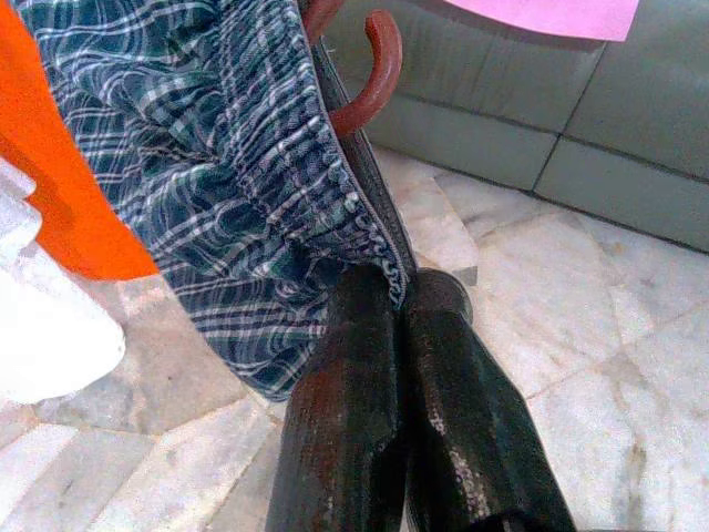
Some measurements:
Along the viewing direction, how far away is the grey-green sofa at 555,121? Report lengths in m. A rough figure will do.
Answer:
It's roughly 0.81 metres from the lens.
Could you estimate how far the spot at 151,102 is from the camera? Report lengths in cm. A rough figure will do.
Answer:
Its depth is about 11 centimetres.
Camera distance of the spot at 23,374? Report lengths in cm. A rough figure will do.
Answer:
67 centimetres.
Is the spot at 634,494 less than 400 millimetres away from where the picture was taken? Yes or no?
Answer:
No
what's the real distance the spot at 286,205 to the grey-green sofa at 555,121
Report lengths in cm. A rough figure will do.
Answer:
Roughly 85 centimetres.
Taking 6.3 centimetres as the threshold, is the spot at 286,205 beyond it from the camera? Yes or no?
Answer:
Yes
